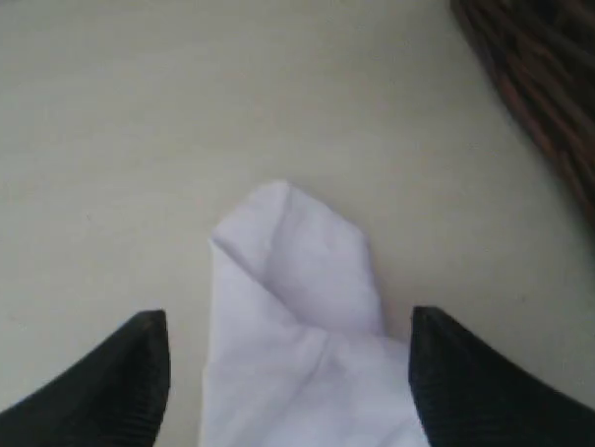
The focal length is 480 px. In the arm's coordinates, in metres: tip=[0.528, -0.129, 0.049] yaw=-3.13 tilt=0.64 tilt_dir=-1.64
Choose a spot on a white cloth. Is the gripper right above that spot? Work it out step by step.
White cloth: pixel (307, 393)
Going straight down, the gripper lands at: (276, 346)
Error right in the picture ≈ 0.012 m
Error up in the picture ≈ -0.017 m
Picture right, in the arm's axes = (cos(yaw), sin(yaw)) = (cos(-3.13), sin(-3.13)) = (-1.000, -0.012)
Picture up, in the arm's axes = (-sin(yaw), cos(yaw)) = (0.012, -1.000)
Move = error right · picture right + error up · picture up = 0.012 · (-1.000, -0.012) + (-0.017) · (0.012, -1.000) = (-0.012, 0.017) m
Goal = tip + move = (0.528, -0.129) + (-0.012, 0.017) = (0.516, -0.112) m
Length of the move = √((-0.012)² + 0.017²) = 0.021 m
Lined up (within 0.02 m)? 0.021 ≥ 0.02, so no
